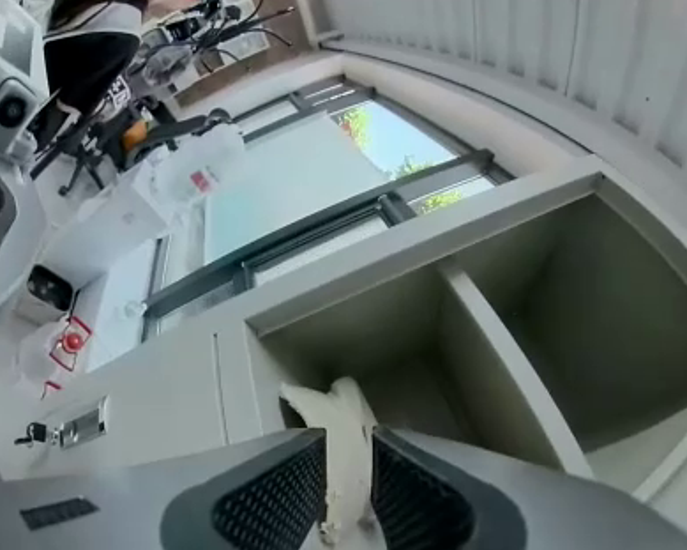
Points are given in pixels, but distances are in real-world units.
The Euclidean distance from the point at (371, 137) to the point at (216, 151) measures 128 centimeters.
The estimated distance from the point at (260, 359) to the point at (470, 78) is 191 centimeters.
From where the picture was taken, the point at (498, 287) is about 34 centimeters away.
